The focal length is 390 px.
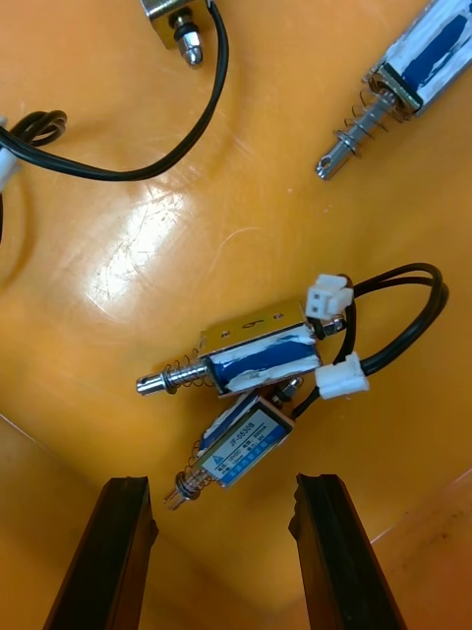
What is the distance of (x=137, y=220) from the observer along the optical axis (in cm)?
11.0

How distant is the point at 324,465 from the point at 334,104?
10.5cm

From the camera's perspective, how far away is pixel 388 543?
0.409 ft

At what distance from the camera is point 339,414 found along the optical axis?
11.8 cm

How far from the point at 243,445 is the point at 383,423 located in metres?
0.045

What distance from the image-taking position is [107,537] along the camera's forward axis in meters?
0.081

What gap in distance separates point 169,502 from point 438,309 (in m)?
0.100

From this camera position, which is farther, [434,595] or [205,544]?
[205,544]

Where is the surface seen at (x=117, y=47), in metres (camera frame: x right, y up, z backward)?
(-0.028, 0.067, -0.099)

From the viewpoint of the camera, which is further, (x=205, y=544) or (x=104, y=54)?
(x=205, y=544)

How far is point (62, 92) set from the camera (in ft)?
0.338

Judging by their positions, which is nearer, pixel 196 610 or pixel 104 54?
pixel 104 54

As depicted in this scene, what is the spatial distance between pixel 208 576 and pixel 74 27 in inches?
6.98

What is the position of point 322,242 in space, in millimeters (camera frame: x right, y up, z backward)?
(26, 17, -106)

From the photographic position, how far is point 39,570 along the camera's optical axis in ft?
0.347

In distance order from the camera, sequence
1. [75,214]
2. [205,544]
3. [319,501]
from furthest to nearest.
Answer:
[205,544], [75,214], [319,501]

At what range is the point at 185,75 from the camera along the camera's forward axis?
99mm

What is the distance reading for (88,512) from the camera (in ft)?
0.417

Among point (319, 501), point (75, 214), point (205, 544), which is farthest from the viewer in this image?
point (205, 544)

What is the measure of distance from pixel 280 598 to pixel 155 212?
0.465 feet

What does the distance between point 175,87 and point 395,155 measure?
5.9 cm

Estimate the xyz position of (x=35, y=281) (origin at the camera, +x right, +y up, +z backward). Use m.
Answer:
(-0.058, 0.008, -0.117)

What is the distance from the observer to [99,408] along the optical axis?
0.127 m
